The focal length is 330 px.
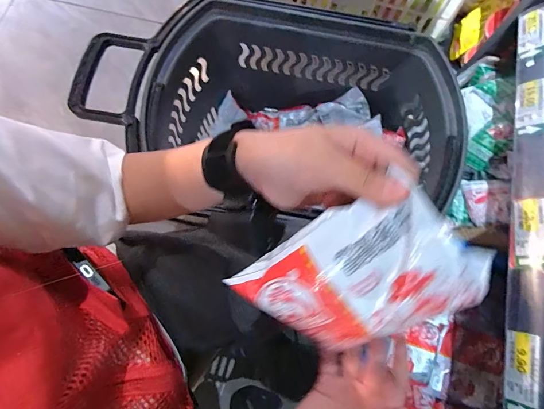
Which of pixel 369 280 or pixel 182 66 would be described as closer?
pixel 369 280

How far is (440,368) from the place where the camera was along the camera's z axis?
24.23 inches

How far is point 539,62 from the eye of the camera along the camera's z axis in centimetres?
50.1

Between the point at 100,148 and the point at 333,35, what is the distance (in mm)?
438

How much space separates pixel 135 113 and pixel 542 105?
59.5 centimetres

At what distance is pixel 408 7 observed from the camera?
0.782 metres

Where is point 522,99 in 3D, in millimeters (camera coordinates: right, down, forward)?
(377, -158, 496)

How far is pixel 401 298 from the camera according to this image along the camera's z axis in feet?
0.632

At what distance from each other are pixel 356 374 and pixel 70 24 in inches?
46.05

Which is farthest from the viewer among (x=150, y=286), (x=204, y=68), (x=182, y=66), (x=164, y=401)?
(x=204, y=68)

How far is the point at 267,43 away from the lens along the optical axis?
611 millimetres

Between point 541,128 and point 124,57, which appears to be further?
point 124,57

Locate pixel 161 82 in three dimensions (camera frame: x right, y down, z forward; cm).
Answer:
(-17.2, -19.0, 51.4)

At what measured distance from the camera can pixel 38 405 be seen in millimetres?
192

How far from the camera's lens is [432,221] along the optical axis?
18.2 centimetres

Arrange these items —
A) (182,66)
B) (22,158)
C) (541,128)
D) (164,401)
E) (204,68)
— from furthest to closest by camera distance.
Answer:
(204,68) → (182,66) → (541,128) → (164,401) → (22,158)

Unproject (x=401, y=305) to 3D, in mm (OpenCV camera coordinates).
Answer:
(77, 59, 194)

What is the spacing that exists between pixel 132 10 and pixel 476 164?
105.1cm

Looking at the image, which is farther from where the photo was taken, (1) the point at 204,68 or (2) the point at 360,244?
(1) the point at 204,68

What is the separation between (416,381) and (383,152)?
1.991ft

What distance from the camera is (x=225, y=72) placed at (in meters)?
0.668

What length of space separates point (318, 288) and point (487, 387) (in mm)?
601

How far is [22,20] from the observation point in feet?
3.169
